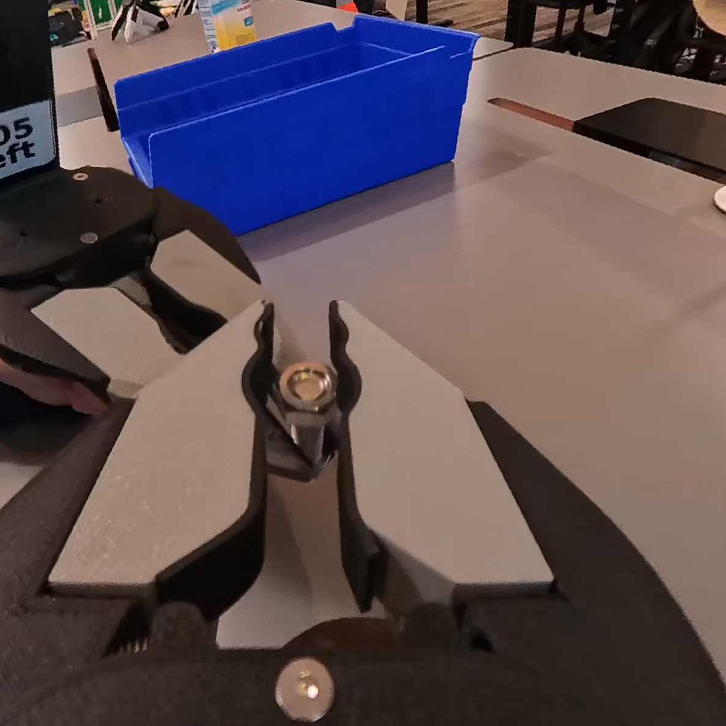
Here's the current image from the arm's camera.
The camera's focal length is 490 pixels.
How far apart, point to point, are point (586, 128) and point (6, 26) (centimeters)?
51.3cm.

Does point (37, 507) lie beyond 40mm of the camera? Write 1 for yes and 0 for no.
1

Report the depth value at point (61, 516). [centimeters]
6.7cm.

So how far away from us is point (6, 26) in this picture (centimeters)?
13.1cm.

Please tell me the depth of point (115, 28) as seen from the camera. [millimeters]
1236mm.

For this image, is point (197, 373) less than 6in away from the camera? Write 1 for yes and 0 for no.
1

